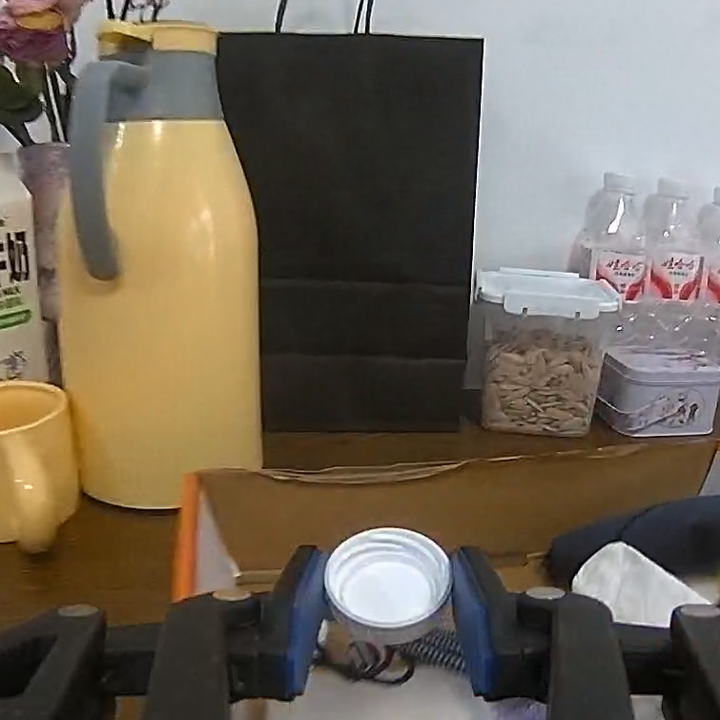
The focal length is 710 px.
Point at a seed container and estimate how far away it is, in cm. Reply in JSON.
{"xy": [539, 353], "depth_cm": 57.5}
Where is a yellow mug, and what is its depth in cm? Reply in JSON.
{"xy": [5, 458], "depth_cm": 36.8}
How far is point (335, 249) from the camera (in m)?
0.556
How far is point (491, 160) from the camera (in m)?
0.649
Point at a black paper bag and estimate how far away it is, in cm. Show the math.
Location: (362, 229)
Endpoints: (349, 33), (349, 432)
Span in the image = 432 - 33 = 399 px
Real span ~ 32.5 cm
Depth = focal length * real span / span in the image = 710 * 32.5 / 399 = 57.8 cm
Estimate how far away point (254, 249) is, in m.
0.459
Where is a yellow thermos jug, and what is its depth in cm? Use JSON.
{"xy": [157, 286], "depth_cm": 40.5}
